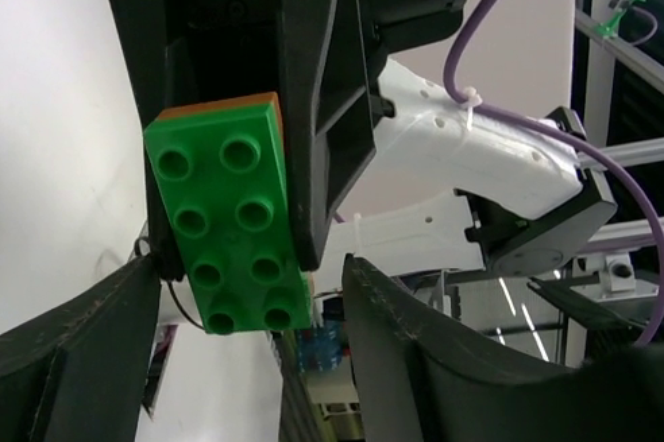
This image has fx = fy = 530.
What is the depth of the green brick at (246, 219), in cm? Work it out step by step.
Real span ≈ 2.9 cm
Edge pixels: (174, 232), (287, 212)
Apparent span = √((287 - 174)² + (232 - 212)²) = 115 px
Distance from the camera = focal length · real span / apparent span = 530 · 2.9 / 115 = 13.4 cm
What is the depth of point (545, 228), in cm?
40.6
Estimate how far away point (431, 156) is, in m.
0.35
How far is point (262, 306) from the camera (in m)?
0.14
